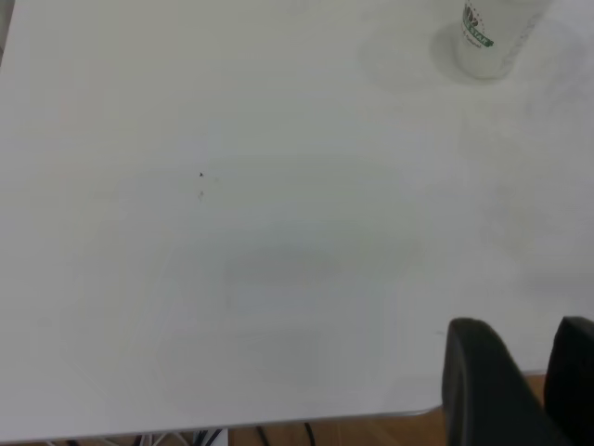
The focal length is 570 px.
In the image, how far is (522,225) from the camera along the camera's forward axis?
520mm

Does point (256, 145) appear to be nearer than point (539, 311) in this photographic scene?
No

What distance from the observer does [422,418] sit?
1.524ft

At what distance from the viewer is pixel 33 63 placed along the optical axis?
0.613m

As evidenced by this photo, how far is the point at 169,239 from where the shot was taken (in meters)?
0.522

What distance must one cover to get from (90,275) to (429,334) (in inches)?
11.80

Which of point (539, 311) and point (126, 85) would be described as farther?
point (126, 85)

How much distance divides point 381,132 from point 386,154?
1.04 inches

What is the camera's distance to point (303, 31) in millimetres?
626

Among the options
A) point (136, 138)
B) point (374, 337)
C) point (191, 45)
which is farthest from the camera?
point (191, 45)

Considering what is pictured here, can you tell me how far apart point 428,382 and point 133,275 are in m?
0.269

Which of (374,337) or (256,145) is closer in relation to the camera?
(374,337)

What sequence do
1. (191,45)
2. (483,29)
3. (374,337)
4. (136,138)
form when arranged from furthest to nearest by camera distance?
(191,45), (136,138), (483,29), (374,337)

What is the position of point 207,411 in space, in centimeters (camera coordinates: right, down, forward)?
(-7.6, 14.5, 45.6)

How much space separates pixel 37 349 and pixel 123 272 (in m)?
0.093

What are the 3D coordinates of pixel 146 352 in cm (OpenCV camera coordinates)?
(-13.1, 10.3, 47.7)

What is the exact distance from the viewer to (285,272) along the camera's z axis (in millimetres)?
505

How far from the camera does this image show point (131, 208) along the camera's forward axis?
1.759ft

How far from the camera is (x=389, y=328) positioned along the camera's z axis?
1.579 ft

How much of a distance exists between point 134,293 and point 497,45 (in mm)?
399

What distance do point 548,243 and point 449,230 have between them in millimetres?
86

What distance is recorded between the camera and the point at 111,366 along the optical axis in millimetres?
473

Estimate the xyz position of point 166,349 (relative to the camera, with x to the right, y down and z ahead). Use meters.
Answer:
(-0.114, 0.101, 0.478)
